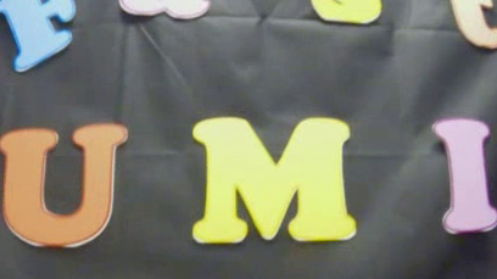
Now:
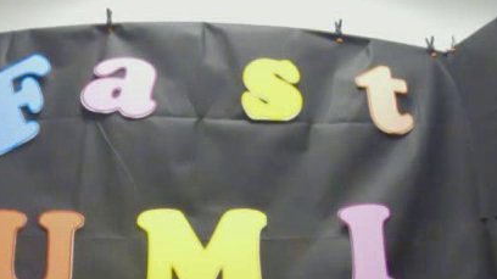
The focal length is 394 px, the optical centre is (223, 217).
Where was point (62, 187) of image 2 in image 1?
[101, 97]
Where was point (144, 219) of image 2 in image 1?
[201, 131]
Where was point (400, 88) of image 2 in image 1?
[485, 2]
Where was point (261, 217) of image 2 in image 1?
[343, 128]
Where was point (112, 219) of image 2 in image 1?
[162, 132]
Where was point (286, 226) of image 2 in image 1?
[373, 140]
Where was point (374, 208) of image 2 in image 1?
[472, 125]
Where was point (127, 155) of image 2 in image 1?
[178, 58]
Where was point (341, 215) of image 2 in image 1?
[436, 129]
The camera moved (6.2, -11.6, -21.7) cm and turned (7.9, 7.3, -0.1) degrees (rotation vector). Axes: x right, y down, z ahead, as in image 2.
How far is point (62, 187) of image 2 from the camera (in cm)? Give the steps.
Match in image 1: (101, 97)
Lens distortion: too large to triangulate
Estimated depth ≈ 111.3 cm
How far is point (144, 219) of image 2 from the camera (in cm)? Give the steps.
Match in image 1: (201, 131)
Lens distortion: too large to triangulate
Estimated depth ≈ 111.4 cm
